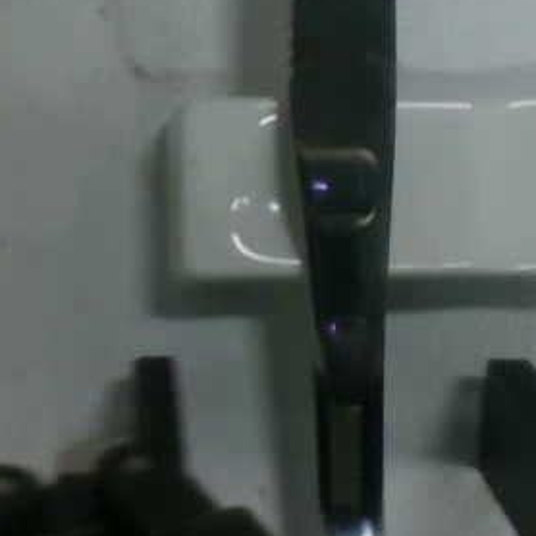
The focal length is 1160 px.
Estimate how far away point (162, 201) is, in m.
0.196
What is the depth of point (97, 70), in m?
0.198
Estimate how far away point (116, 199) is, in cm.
19.6
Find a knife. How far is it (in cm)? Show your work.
Location: (342, 76)
Endpoints: (297, 169), (390, 169)
Size in the image = 390 − 297 = 93 px
Actual size ≈ 1.4 cm
Depth = focal length × actual size / size in the image = 1160 × 1.4 / 93 = 17.5 cm
